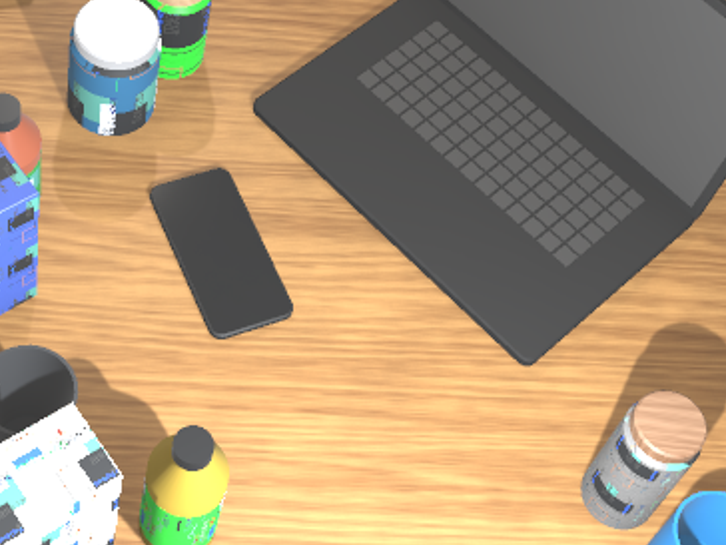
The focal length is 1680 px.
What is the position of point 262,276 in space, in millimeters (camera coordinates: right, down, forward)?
(-87, 4, 1457)

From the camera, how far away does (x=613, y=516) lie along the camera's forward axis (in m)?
1.38

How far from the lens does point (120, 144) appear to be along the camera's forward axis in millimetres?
1510

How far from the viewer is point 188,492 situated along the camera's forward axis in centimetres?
122.8

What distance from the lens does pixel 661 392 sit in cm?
131.1

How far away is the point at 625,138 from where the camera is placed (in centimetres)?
156.8

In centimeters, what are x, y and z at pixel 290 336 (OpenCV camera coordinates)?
(-6.2, 5.4, 144.2)

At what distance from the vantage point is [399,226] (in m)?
1.50

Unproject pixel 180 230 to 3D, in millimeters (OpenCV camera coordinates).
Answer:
(-159, -36, 1466)

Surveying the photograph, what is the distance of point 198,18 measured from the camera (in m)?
1.49

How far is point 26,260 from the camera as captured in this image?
135.6 cm

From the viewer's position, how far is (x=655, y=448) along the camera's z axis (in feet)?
4.22
